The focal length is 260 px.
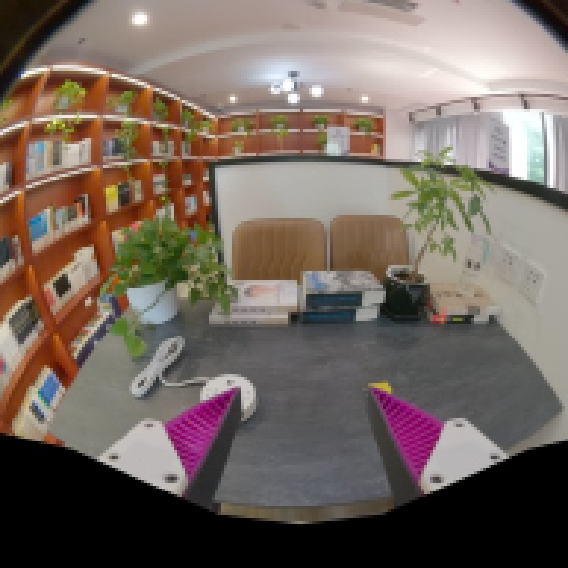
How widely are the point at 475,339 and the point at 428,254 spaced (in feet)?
2.20

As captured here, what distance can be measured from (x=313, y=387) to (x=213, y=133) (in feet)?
16.61

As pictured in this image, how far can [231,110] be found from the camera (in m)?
4.18

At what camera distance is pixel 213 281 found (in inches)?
26.85

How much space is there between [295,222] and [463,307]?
771mm

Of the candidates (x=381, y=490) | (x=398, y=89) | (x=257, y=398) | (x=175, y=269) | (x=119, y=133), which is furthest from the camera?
(x=398, y=89)

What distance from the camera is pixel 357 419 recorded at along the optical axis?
391 millimetres

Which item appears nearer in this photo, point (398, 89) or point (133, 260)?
point (133, 260)

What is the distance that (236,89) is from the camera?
3072 mm

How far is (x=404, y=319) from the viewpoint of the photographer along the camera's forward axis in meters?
0.65

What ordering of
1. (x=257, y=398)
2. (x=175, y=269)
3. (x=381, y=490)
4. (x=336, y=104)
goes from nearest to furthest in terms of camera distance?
1. (x=381, y=490)
2. (x=257, y=398)
3. (x=175, y=269)
4. (x=336, y=104)

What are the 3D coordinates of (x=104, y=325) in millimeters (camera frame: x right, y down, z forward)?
(-1493, 324, 1717)

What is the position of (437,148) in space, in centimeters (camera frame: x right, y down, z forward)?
(241.0, -221.5, 316.1)

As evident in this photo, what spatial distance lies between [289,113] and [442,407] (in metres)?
5.24

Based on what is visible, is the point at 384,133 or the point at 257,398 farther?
the point at 384,133

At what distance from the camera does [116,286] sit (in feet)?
1.88

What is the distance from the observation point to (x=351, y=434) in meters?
0.36

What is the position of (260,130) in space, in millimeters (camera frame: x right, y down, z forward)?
(-504, -2991, 4386)

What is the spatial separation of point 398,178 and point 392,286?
1.06 m

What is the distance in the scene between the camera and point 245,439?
36.7 centimetres

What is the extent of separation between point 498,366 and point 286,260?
3.049 ft

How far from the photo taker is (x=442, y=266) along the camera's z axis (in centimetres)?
97.9

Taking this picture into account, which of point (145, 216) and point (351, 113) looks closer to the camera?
point (145, 216)
